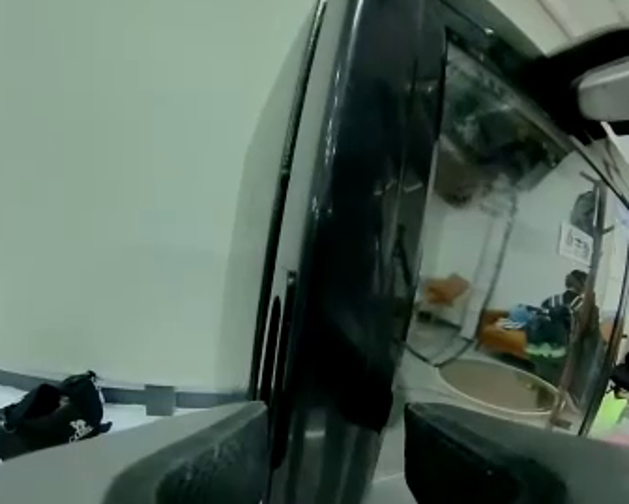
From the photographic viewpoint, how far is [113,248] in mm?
576

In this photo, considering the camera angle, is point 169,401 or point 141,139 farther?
point 169,401

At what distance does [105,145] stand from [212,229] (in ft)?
1.03

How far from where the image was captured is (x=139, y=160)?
57.4cm

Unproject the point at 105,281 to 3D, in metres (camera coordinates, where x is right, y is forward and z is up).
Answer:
(-0.482, 0.576, -0.065)

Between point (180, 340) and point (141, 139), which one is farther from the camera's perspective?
point (180, 340)

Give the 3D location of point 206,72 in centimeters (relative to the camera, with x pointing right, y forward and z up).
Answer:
(-25.9, 59.6, 42.7)

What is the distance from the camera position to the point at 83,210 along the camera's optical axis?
1.780ft

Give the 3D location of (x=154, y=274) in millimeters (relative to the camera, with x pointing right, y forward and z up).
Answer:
(-372, 614, -50)

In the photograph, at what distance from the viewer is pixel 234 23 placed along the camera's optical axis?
1.958 ft

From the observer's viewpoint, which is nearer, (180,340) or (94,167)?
(94,167)

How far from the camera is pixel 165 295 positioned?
2.058ft

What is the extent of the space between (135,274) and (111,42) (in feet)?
1.82

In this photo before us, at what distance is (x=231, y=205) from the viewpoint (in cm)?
65.8

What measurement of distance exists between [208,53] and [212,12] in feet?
0.40

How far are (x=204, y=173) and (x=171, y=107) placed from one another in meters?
0.17

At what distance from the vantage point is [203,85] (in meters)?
0.60

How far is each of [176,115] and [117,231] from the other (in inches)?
11.59

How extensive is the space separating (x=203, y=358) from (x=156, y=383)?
141 mm

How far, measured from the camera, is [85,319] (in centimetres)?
56.5

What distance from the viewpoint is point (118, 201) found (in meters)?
0.57
